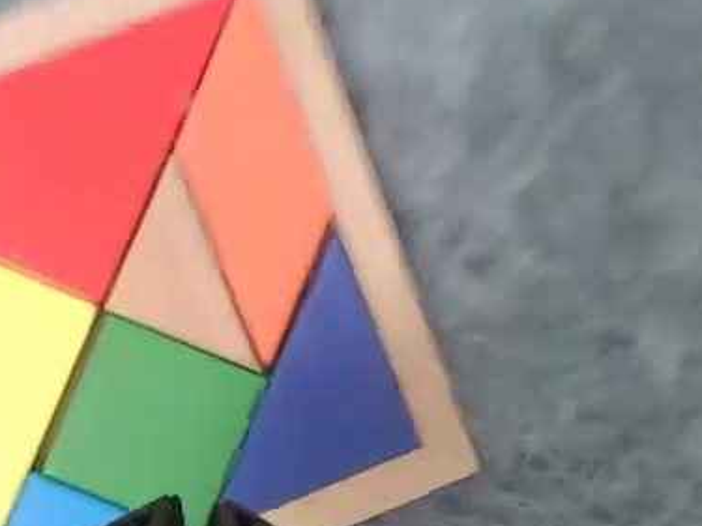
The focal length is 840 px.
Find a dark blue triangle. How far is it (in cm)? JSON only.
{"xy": [322, 399], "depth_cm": 17.9}
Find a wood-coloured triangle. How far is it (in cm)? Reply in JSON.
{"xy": [176, 285], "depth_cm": 17.3}
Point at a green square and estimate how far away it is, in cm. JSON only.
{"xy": [154, 418], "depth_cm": 17.4}
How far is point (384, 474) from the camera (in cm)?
17.9
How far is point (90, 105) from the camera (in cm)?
17.1
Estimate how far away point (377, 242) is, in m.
0.177
